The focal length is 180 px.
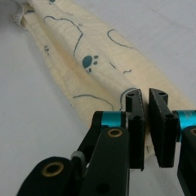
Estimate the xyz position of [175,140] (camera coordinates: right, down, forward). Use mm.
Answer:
(34, 19, 74)

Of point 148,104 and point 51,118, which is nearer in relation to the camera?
point 148,104

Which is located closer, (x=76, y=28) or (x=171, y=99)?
(x=171, y=99)

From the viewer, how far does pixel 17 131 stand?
17.7cm

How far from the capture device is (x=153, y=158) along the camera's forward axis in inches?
4.49

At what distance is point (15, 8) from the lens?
0.32m

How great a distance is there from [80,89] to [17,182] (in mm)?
91

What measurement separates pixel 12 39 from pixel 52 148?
189 millimetres

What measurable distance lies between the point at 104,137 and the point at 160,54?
0.14 meters

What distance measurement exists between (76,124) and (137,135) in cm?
9.2

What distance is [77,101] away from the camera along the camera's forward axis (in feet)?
0.56

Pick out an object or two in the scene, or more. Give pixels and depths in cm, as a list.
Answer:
- cloth (88,66): 16.4 cm

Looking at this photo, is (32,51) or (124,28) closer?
(124,28)

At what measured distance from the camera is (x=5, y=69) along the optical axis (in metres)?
0.24

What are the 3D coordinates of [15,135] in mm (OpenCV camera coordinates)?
(-74, 34, 176)

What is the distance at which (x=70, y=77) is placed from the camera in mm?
188

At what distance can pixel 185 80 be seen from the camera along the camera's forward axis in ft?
0.49

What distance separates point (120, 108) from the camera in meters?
0.13
